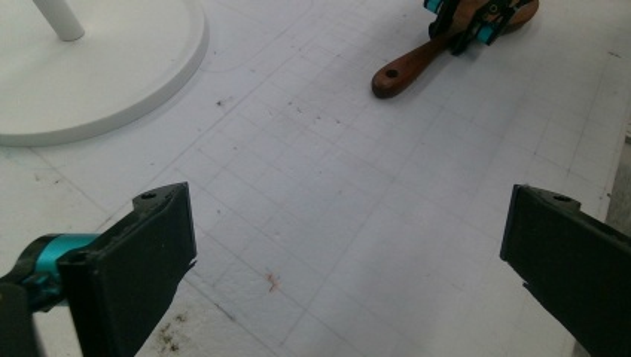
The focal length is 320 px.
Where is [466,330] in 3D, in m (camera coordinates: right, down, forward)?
(0.079, 0.080, 0.168)

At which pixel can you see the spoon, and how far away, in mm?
(405, 67), 250 mm

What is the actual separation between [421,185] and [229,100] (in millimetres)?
152

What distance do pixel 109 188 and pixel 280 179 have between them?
0.108m

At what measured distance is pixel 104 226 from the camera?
0.189 m

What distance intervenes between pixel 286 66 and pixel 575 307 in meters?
0.241

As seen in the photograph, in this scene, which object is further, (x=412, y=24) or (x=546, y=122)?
(x=412, y=24)

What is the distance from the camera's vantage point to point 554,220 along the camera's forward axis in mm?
81

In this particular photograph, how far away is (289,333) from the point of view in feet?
0.537

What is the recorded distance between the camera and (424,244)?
19.1 centimetres

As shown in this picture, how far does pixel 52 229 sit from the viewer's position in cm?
18.7

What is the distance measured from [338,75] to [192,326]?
0.668ft

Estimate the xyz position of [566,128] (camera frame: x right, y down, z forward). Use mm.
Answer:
(189, -38, 242)

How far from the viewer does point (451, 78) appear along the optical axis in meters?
0.265

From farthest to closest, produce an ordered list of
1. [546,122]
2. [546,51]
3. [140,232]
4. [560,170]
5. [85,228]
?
[546,51]
[546,122]
[560,170]
[85,228]
[140,232]

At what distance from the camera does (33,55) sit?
0.247 meters

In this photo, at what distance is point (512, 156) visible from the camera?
0.226 meters

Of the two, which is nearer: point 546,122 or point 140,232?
point 140,232
